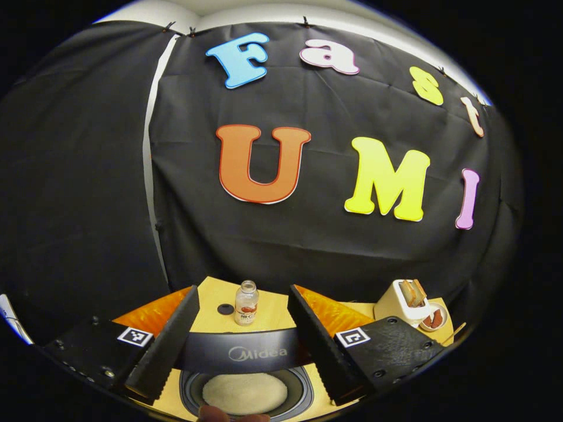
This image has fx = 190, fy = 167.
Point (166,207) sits 29.0 inches from the camera.
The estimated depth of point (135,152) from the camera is 20.8 inches.
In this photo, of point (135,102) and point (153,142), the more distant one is point (153,142).
